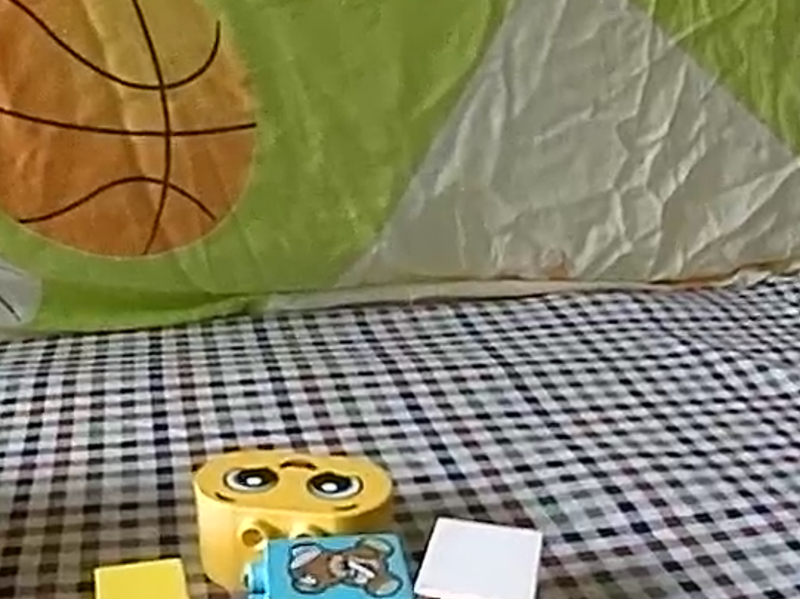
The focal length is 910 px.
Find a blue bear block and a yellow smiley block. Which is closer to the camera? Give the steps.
Blue bear block: pixel (333, 576), depth ≈ 23.7 cm
Yellow smiley block: pixel (289, 500), depth ≈ 26.9 cm
Depths: 23.7 < 26.9
Closer to the camera: blue bear block
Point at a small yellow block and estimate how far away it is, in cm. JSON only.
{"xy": [141, 596], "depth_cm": 22.7}
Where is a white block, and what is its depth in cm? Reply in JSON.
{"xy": [481, 571], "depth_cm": 24.1}
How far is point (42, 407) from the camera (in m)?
0.385
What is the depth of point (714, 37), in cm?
48.2
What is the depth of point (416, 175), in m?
0.460
